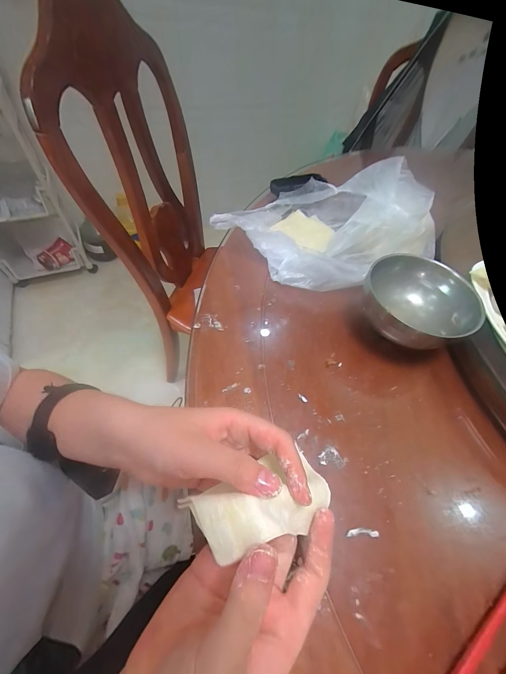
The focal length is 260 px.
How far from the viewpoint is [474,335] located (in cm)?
27.1

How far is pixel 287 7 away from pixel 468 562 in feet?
2.781

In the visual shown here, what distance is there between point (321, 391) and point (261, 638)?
18.5 cm

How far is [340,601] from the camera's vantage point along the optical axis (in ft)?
0.611

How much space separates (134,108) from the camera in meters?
0.386

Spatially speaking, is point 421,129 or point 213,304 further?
point 421,129

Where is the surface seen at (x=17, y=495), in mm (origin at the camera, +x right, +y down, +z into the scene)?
(-162, 109, 180)

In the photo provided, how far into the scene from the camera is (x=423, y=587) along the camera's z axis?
194 millimetres

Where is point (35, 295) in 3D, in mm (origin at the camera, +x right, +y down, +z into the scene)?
(-818, -156, 988)

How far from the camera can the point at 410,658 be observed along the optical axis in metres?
0.174

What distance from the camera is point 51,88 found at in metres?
0.396

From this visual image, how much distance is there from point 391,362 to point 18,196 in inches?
40.36

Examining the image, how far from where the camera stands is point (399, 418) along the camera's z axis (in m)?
0.266

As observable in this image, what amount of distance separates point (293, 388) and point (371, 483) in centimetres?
10.8

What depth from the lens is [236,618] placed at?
0.383 ft

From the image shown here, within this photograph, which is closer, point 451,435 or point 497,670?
point 497,670

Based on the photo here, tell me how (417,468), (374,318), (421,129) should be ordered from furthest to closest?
(421,129), (374,318), (417,468)

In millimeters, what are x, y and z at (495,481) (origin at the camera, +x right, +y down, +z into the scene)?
(222, 133, 240)

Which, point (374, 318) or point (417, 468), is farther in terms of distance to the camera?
point (374, 318)

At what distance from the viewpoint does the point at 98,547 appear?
30.2cm

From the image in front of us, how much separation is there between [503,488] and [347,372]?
164 millimetres

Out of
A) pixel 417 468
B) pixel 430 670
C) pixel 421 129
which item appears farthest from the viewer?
pixel 421 129

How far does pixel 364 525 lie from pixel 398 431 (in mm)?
92
